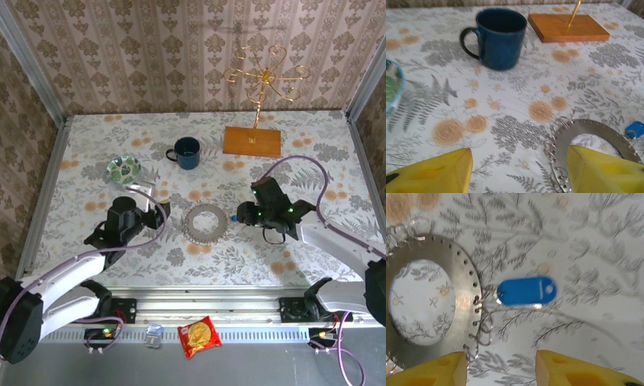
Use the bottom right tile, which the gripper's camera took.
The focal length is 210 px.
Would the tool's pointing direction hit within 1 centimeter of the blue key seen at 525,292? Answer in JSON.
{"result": false}

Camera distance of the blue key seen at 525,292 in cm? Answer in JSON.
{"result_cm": 17.5}

